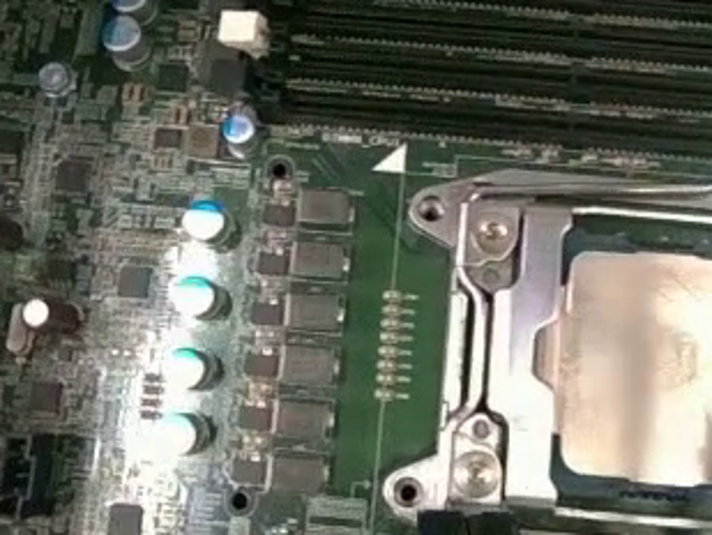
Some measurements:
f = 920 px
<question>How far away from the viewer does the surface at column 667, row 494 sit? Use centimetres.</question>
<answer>Somewhere near 17.4 cm.</answer>
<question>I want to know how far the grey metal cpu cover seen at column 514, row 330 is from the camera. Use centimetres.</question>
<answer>It's about 17.7 cm away.</answer>
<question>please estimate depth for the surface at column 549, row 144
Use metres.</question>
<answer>That's 0.187 m.</answer>
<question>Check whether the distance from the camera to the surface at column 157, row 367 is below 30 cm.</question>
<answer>Yes</answer>
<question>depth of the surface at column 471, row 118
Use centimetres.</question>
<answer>Roughly 18.8 cm.</answer>
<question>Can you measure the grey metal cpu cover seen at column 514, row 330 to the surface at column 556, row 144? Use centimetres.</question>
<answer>About 4.0 cm, straight-line.</answer>
